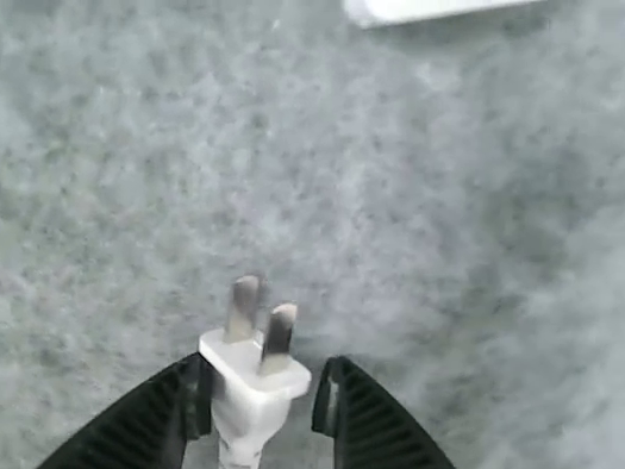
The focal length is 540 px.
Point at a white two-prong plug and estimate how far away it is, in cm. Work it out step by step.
Location: (258, 383)
Edges: (213, 392), (309, 377)
Span in pixels = √((309 − 213)² + (392 − 377)²) = 97 px
True span ≈ 2.1 cm
Distance = focal length × true span / span in pixels = 540 × 2.1 / 97 = 11.7 cm
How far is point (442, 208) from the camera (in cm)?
11.2
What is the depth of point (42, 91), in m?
0.101
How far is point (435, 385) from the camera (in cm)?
13.0
